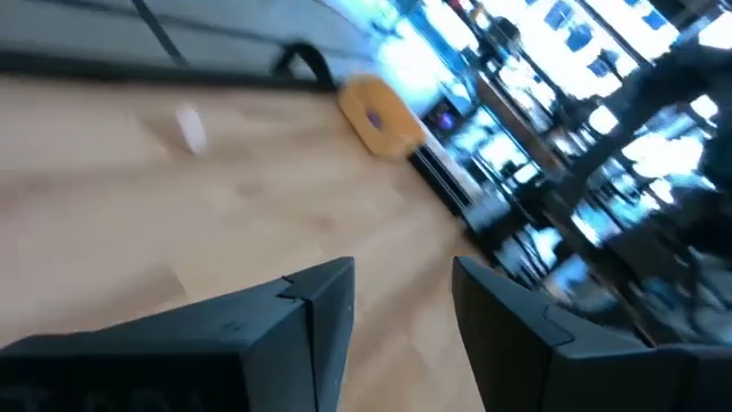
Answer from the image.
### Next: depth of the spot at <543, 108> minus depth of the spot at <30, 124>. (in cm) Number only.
171.5

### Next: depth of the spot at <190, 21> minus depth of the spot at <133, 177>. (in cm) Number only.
174.7

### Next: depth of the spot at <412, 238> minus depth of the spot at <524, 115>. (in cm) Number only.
-131.1

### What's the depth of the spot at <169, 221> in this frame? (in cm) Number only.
30.6

